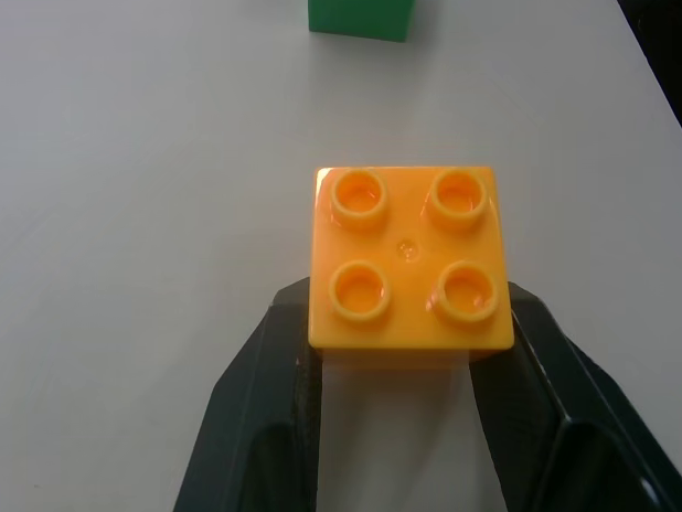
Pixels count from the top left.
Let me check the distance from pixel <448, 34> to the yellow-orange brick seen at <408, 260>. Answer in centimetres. 11.1 cm
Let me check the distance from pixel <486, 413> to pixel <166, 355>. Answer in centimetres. 7.0 cm
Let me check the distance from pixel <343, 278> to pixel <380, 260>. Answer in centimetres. 0.8 cm
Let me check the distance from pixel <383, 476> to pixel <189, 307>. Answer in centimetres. 5.8 cm
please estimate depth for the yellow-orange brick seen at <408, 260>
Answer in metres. 0.074 m
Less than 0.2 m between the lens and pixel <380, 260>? yep
